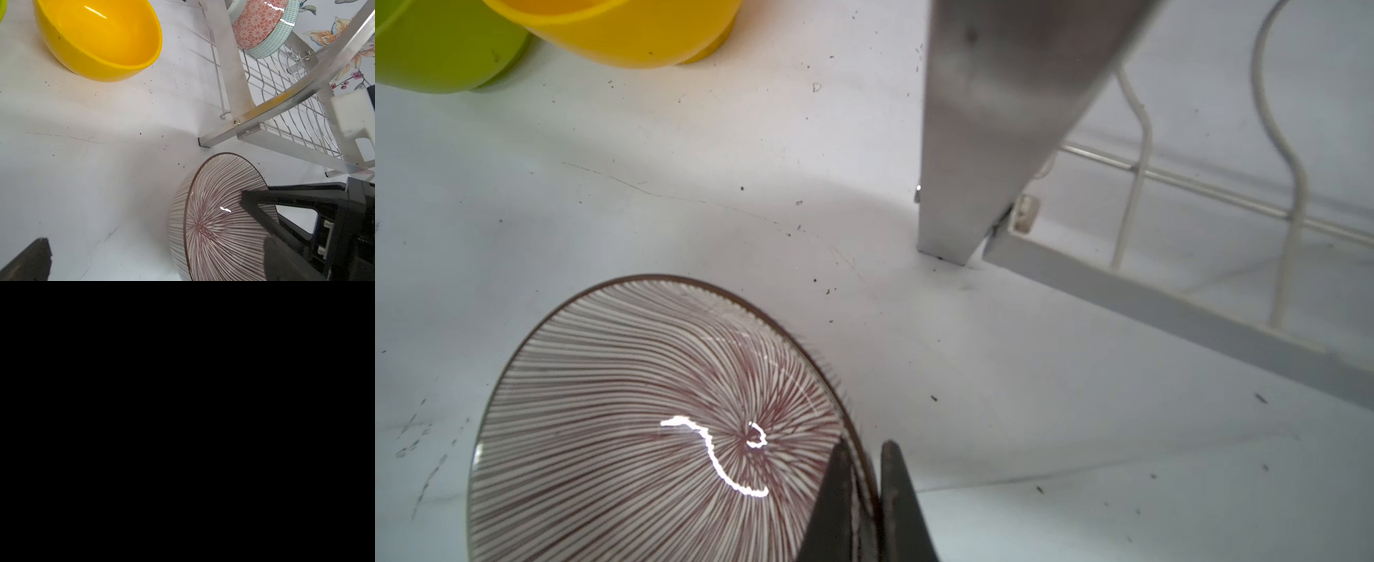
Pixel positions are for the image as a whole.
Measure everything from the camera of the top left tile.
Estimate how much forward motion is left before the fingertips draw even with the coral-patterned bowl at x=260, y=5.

Approx. 26.4 cm

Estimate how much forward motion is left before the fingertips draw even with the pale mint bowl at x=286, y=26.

Approx. 27.8 cm

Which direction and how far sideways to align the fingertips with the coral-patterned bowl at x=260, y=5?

Right 13.9 cm

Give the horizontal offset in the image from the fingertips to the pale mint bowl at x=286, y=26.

Right 18.7 cm

